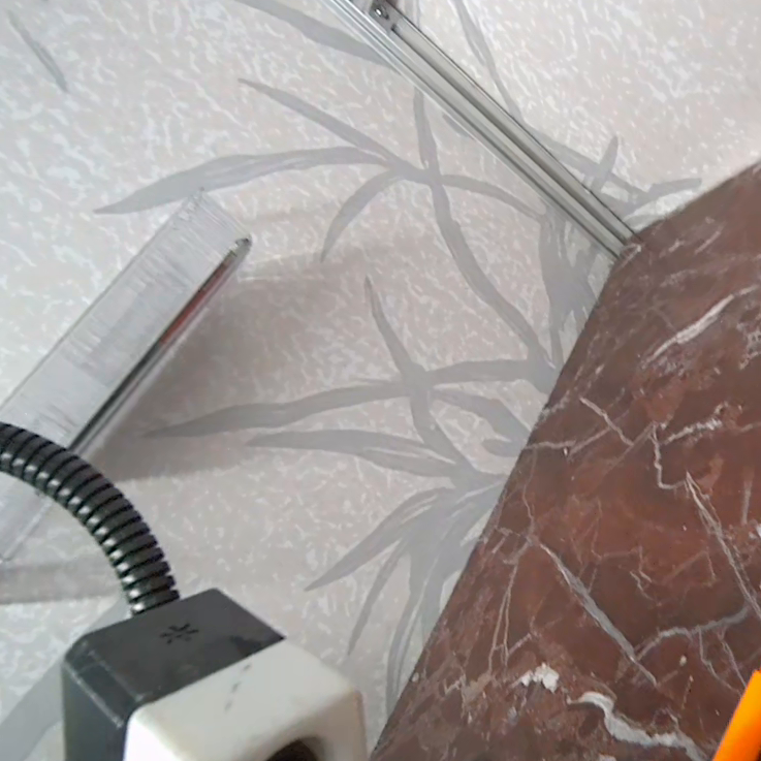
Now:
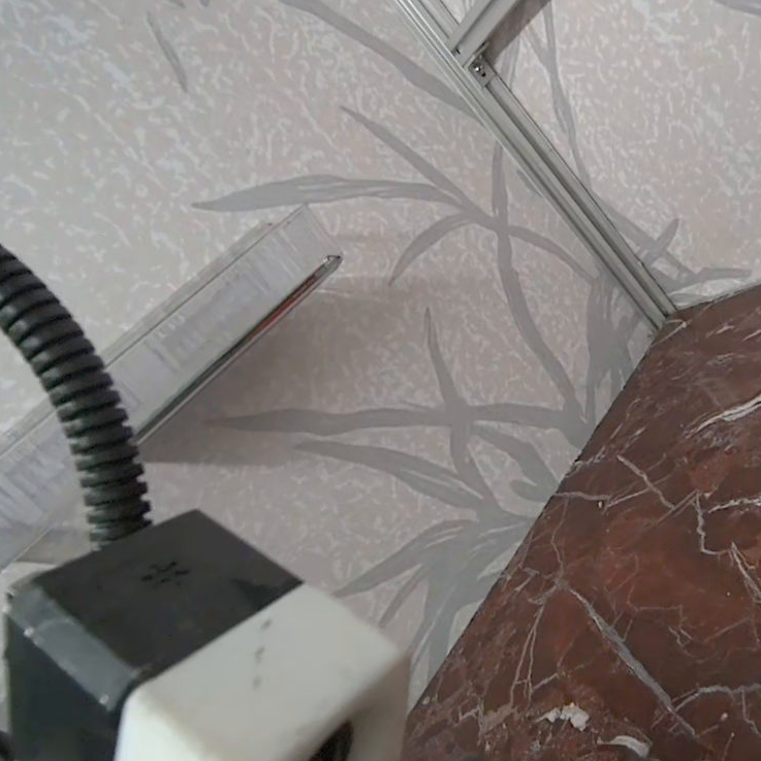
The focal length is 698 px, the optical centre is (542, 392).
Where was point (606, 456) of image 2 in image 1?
[570, 400]
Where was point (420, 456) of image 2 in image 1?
[382, 432]
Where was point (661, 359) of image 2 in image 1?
[618, 289]
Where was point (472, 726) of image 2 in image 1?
[456, 698]
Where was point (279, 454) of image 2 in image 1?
[230, 454]
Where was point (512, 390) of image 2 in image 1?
[470, 348]
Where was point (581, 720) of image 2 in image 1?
[552, 680]
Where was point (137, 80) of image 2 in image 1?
[10, 88]
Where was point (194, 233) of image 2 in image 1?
[101, 241]
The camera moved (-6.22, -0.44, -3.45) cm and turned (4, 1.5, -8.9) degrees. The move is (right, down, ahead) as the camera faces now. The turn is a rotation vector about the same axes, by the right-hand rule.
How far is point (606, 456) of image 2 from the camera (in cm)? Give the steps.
Match in image 1: (570, 400)
Lens distortion: small
Corrected for the turn = (570, 400) rotated by (-4, -1.5, 8.9) degrees = (546, 451)
Disparity in x = 546 - 606 = -60 px
Pixels from centre = 546 - 542 = 4 px
Depth = (focal length * move right - pixels from centre * move ahead) / disparity = (698 * (-6.22) - 4 * (-3.45)) / (-60) = (-4341.56 - (-13.8)) / (-60) = -4327.76 / (-60) = 72.1 cm
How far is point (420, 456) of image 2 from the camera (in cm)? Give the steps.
Match in image 1: (382, 432)
Lens distortion: small
Corrected for the turn = (382, 432) rotated by (-4, -1.5, 8.9) degrees = (354, 454)
Disparity in x = 354 - 420 = -66 px
Pixels from centre = 354 - 542 = -188 px
Depth = (focal length * move right - pixels from centre * move ahead) / disparity = (698 * (-6.22) - (-188) * (-3.45)) / (-66) = (-4341.56 - 648.6) / (-66) = -4990.16 / (-66) = 75.6 cm
